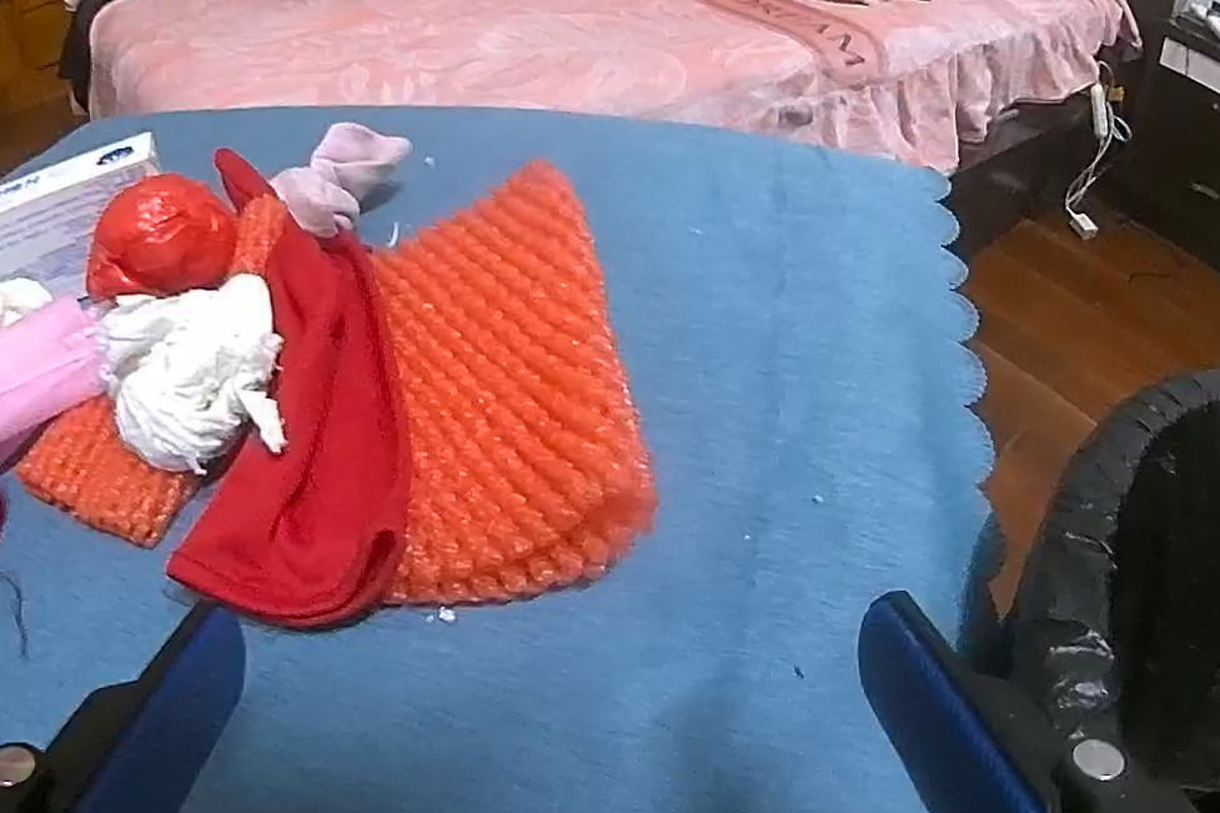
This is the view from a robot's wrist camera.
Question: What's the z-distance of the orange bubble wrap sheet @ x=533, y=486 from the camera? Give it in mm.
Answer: 178mm

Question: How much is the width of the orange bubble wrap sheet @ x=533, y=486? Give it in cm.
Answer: 6.2cm

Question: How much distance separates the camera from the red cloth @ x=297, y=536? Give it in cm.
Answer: 18.0cm

